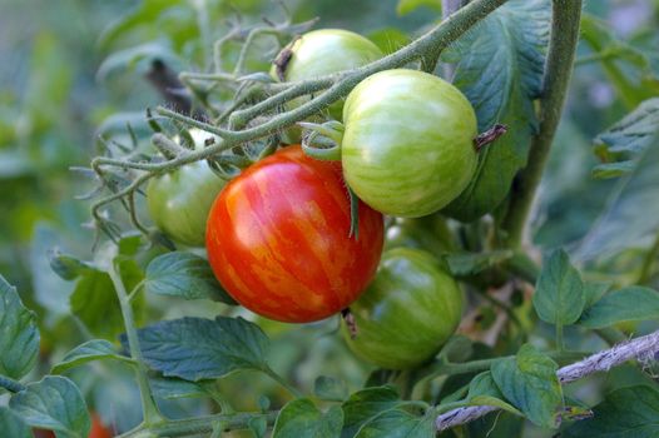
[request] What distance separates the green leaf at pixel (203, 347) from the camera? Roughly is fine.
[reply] Looks like 39 centimeters.
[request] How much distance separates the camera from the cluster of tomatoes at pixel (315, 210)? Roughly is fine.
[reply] Roughly 37 centimeters.
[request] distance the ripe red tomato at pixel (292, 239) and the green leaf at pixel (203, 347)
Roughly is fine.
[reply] Close to 5 centimeters.
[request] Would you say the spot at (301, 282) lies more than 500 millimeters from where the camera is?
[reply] No
